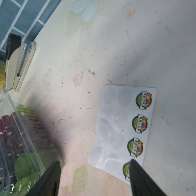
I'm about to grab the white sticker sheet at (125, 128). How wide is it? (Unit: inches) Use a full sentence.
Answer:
Edge to edge, the white sticker sheet at (125, 128) spans 3.0 inches.
